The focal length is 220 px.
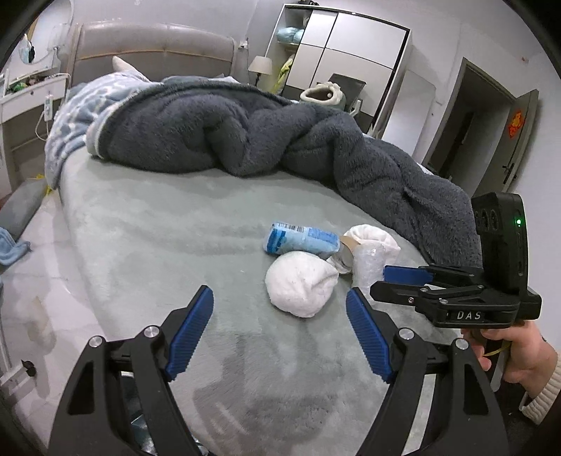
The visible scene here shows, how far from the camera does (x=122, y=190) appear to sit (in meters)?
0.263

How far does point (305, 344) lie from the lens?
0.558 ft

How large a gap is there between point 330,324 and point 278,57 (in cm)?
294.1

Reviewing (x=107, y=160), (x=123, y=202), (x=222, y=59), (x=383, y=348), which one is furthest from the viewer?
(x=222, y=59)

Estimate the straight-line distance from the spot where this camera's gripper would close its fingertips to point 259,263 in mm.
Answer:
101

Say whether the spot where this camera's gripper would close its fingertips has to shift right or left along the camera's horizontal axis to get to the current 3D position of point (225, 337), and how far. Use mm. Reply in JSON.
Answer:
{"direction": "left", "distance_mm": 44}

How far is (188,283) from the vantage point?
0.622ft

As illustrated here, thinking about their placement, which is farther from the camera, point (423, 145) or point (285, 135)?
point (423, 145)

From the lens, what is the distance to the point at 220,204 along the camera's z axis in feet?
0.975

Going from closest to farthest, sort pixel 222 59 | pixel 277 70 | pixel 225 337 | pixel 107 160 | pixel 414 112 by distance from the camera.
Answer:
pixel 225 337
pixel 107 160
pixel 222 59
pixel 414 112
pixel 277 70

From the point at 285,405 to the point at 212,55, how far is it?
2.176 metres

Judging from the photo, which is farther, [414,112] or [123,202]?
[414,112]

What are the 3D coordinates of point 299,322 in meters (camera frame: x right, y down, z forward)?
(0.020, 0.083, 0.187)

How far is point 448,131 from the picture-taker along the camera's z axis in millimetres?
2462

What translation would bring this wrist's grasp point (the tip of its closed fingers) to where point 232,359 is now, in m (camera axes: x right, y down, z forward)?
(-0.037, 0.066, 0.018)

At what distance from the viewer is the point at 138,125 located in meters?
0.272

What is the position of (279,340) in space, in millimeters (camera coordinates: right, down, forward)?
(1, 92, 169)

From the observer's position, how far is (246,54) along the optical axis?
166.6 centimetres

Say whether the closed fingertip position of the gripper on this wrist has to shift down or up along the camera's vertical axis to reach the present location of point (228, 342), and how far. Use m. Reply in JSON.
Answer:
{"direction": "down", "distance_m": 0.056}

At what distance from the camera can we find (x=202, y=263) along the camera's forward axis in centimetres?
21.2

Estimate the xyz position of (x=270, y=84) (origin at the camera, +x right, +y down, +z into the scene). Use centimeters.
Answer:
(-10.1, -182.0, 220.3)

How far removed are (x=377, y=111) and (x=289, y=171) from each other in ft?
6.145

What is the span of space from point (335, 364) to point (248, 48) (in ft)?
8.541

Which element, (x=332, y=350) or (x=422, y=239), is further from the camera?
(x=422, y=239)

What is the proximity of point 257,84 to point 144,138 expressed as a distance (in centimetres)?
239.0

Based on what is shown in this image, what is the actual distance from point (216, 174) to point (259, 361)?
0.318m

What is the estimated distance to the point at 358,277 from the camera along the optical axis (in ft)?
0.690
